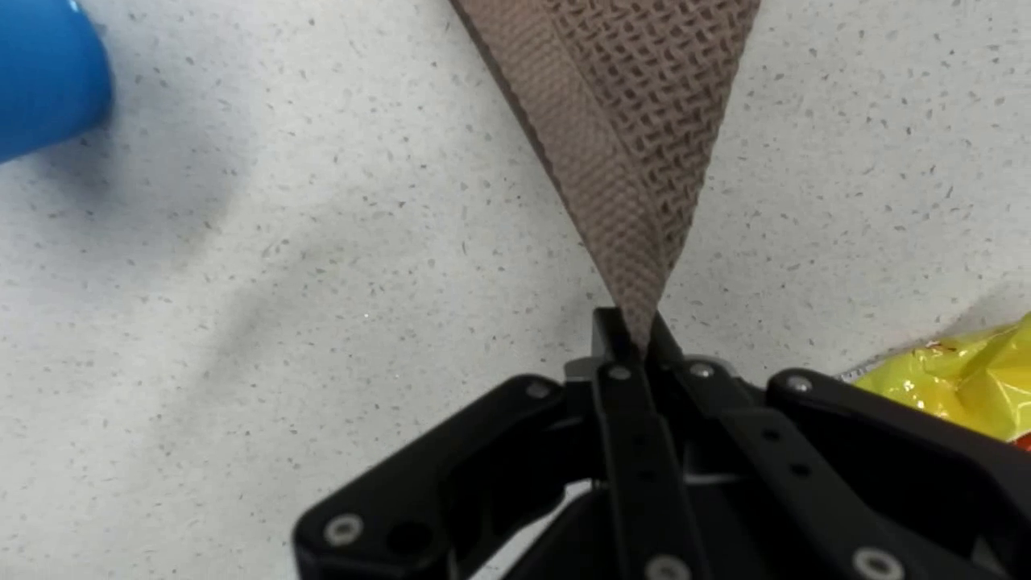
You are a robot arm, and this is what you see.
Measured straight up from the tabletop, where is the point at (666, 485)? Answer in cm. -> Its height is 14.9 cm.
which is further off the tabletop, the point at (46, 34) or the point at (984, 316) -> The point at (46, 34) is higher.
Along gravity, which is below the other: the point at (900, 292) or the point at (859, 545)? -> It's the point at (900, 292).
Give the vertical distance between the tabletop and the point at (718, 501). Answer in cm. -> It's 14.4 cm up.
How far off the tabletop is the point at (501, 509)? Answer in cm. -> It's 13.1 cm up.
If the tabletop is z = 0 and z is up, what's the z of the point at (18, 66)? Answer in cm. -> It's 4.2 cm up.
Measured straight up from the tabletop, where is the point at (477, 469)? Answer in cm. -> It's 13.5 cm up.
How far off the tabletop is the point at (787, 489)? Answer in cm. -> Its height is 15.0 cm.
